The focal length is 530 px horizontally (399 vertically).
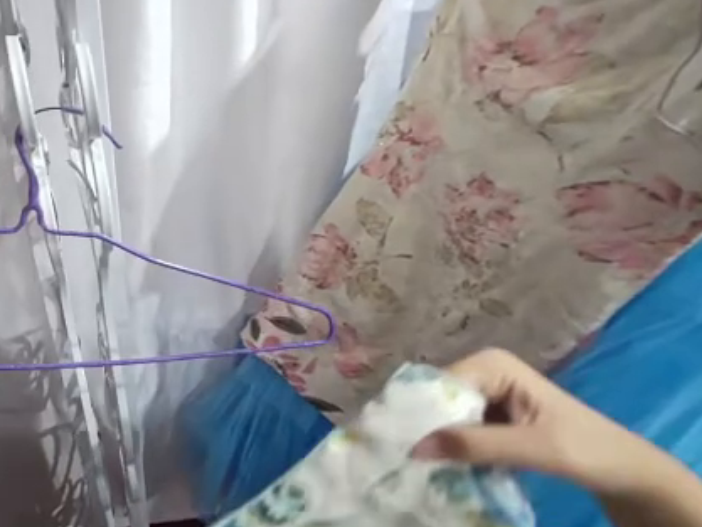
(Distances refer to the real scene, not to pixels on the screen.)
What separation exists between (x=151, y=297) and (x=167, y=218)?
6.57 inches

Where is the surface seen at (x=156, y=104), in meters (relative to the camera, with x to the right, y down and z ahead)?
(-0.199, -0.229, 0.530)

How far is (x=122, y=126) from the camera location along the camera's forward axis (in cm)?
50.0

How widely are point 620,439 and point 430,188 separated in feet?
1.206

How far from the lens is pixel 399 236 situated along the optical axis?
2.213 ft

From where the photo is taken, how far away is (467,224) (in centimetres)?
59.5

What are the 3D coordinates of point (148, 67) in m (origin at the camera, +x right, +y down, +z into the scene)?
(-0.193, -0.266, 0.487)

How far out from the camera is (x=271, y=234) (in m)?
0.793

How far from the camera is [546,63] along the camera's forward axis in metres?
0.495

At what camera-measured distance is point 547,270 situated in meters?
0.520

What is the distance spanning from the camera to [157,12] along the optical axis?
17.94 inches

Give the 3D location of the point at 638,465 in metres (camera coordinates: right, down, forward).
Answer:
(0.116, 0.116, 0.338)

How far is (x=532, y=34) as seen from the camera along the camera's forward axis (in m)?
0.503

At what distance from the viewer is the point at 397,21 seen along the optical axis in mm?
634
